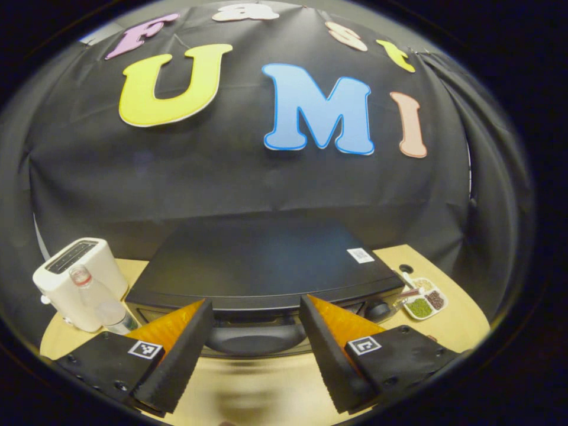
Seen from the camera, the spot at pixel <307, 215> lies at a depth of 541 millimeters.
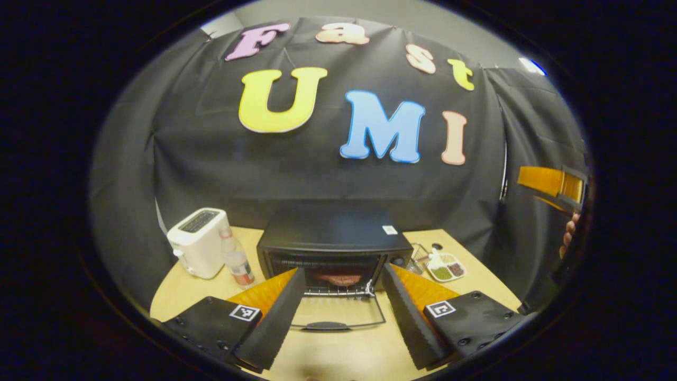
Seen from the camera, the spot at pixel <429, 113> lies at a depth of 611 millimeters.
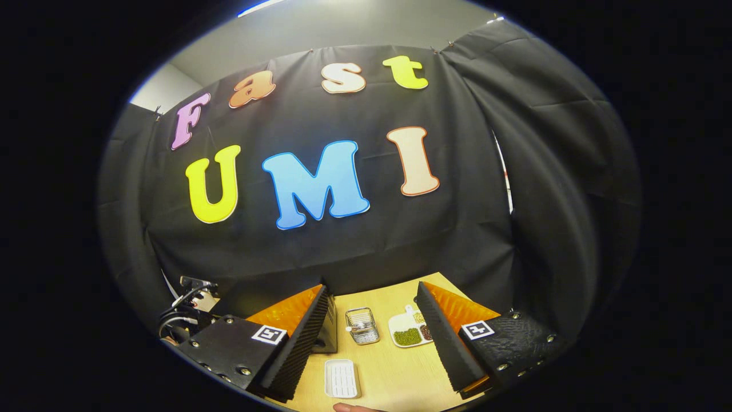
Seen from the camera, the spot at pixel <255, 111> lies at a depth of 495 millimeters.
